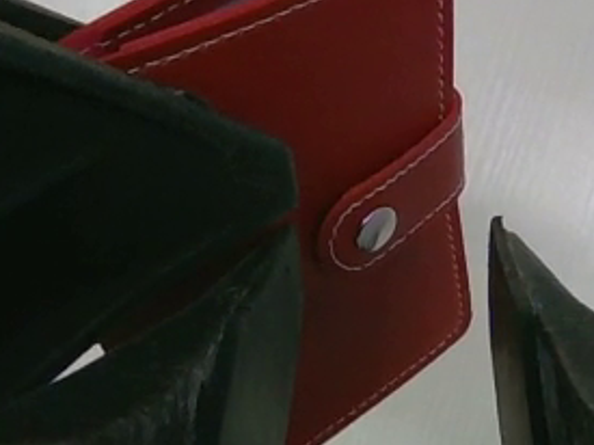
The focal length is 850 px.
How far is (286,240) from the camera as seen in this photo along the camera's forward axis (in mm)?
143

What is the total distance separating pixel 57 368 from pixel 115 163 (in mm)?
28

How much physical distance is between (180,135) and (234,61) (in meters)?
0.015

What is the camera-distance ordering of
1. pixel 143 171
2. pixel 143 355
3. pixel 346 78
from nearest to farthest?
pixel 143 355, pixel 143 171, pixel 346 78

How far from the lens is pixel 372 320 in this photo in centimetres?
17.8

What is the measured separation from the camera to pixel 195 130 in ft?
0.407

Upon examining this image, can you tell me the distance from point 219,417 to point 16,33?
0.167 ft

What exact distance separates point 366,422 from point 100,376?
0.968 feet

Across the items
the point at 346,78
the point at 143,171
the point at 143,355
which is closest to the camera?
the point at 143,355

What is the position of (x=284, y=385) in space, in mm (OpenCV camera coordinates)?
(-2, 24, 133)

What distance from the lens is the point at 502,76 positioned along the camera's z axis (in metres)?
0.367

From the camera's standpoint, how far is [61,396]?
87 millimetres

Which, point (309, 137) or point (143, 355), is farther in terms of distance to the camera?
point (309, 137)

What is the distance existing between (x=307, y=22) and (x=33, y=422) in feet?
0.248

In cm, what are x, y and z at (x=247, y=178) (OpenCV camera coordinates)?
(-0.7, -0.7, 13.3)

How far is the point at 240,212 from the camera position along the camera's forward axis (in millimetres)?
135

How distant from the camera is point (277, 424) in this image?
127mm

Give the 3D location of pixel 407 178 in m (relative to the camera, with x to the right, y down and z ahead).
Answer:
(0.021, -0.008, 0.158)

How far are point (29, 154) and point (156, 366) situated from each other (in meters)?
0.034

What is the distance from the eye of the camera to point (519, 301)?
10.8 centimetres

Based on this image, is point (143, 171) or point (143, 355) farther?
point (143, 171)

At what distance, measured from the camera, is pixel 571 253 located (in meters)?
0.362
